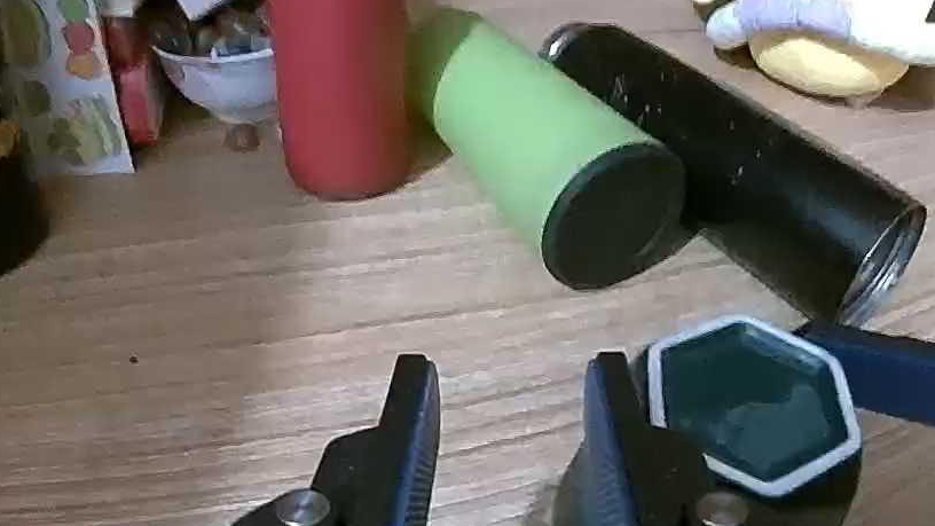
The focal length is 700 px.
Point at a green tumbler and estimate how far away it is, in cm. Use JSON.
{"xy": [581, 185], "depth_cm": 25.0}
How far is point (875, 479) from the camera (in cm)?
20.7
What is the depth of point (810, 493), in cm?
11.0
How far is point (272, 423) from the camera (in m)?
0.218
